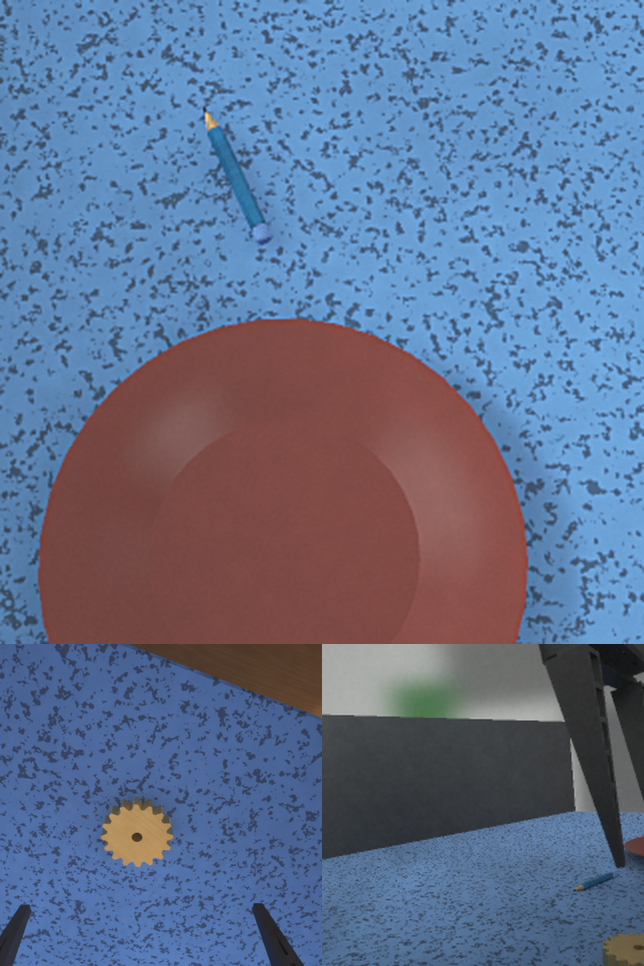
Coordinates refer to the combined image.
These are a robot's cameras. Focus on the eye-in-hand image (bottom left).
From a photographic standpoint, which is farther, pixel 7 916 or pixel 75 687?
pixel 7 916

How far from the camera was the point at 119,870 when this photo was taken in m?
0.249

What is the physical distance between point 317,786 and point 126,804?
142 millimetres

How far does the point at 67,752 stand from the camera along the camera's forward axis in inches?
8.10

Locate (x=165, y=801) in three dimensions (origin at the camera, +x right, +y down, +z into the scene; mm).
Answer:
(3, -3, 224)

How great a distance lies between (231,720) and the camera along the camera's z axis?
20.2 cm

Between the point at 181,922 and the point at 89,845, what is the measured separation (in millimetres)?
115

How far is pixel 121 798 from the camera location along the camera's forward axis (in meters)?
0.222

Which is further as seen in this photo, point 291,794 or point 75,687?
point 291,794

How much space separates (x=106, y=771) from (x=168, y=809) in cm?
5.5

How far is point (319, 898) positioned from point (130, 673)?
24.5 centimetres

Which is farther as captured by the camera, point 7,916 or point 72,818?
point 7,916

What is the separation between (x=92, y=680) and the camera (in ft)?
0.615

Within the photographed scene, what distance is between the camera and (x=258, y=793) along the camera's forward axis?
0.739ft

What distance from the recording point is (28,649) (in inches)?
7.02

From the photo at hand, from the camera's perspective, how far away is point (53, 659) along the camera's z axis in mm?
181

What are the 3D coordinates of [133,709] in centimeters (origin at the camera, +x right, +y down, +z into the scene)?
(-1.8, -6.4, 19.6)
